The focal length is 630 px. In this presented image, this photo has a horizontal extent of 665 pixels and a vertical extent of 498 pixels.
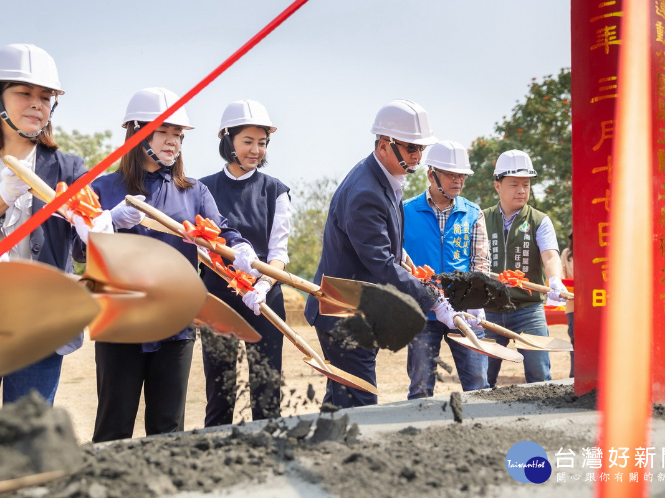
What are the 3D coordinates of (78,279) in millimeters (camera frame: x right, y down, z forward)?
(-716, 87, 1763)

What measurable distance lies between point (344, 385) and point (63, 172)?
1.50m

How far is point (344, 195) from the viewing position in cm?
310

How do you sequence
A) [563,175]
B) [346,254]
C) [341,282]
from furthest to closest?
[563,175] → [346,254] → [341,282]

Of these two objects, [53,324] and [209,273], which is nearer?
[53,324]

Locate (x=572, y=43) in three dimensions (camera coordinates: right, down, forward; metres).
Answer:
(1.11, -0.96, 2.95)

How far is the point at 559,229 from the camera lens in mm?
11060

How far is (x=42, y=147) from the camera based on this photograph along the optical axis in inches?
97.6

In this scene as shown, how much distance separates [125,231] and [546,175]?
1023cm

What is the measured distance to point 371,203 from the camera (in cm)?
297

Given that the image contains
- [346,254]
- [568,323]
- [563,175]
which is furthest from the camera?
[563,175]

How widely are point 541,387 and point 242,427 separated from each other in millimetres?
1642

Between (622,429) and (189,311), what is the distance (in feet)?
5.31

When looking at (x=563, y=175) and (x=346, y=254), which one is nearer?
(x=346, y=254)

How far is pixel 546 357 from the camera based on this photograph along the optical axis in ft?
13.7

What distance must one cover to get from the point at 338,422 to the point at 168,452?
54cm

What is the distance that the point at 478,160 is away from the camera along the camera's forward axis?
12114 mm

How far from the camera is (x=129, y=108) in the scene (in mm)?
2907

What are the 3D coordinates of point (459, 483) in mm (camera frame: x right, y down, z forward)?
(325, 601, 1621)

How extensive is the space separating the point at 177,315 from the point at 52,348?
0.39 meters

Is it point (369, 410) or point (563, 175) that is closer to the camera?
point (369, 410)

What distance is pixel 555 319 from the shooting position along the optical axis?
26.2 feet

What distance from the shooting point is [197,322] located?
217cm
